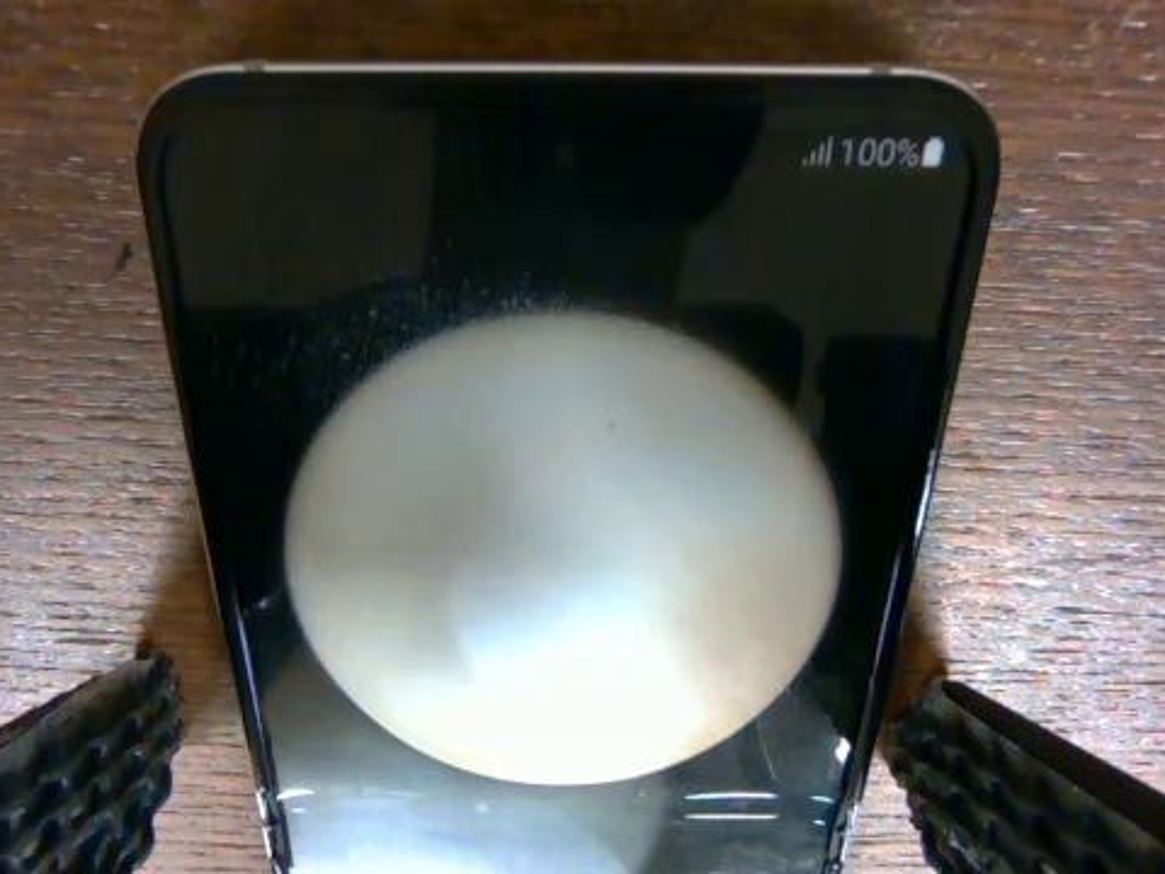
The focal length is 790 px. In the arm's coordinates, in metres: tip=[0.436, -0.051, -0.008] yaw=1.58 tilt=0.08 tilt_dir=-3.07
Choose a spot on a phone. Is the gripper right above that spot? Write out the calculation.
Phone: pixel (394, 202)
Going straight down, the gripper lands at: (547, 717)
Gap right in the image ~ -0.013 m
Gap up in the image ~ 0.060 m
Image right, in the arm's axes = (cos(yaw), sin(yaw)) = (cos(1.58), sin(1.58)) = (-0.009, 1.000)
Image up, in the arm's axes = (-sin(yaw), cos(yaw)) = (-1.000, -0.009)
Move = gap right * image right + gap up * image up = -0.013 * (-0.009, 1.000) + 0.060 * (-1.000, -0.009) = (-0.060, -0.014) m
New position = tip + move = (0.436, -0.051) + (-0.060, -0.014) = (0.376, -0.065) m
Distance to move = sqrt((-0.060)**2 + (-0.014)**2) = 0.062 m
Lined up (within 0.02 m)? 0.062 >= 0.02, so no
